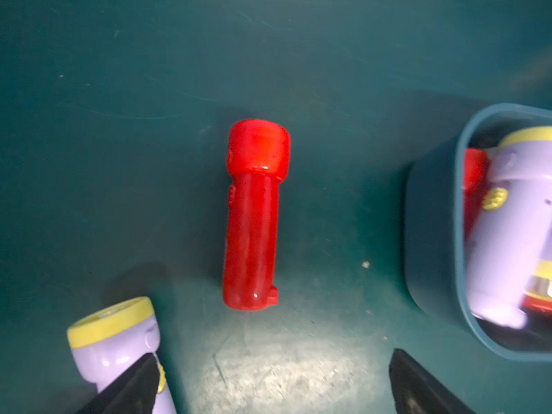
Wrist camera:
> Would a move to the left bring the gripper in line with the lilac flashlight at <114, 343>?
Yep.
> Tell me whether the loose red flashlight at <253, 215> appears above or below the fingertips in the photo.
Above.
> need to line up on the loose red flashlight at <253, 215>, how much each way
Left: 1.4 centimeters, up: 1.8 centimeters.
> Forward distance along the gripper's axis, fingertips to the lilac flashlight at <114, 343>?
Approx. 2.4 centimeters.
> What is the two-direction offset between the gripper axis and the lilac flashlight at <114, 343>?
Left: 9.0 centimeters, down: 3.2 centimeters.
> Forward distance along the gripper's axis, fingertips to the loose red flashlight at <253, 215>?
Approx. 7.5 centimeters.
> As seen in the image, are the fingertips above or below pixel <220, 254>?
Below.
